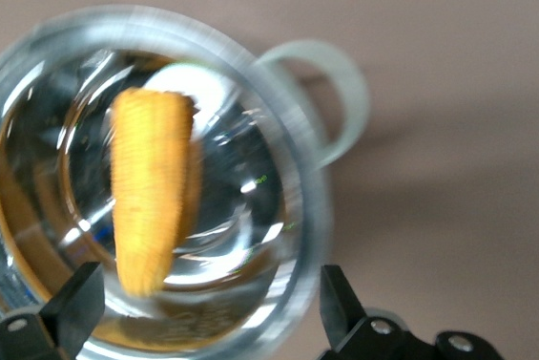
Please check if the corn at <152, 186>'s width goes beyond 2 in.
yes

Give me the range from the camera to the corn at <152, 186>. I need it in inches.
roughly 9.4 in

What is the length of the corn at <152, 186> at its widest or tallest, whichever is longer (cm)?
roughly 13.9 cm

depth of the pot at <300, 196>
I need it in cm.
roughly 21.4 cm

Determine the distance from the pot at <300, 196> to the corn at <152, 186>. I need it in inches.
roughly 3.7 in

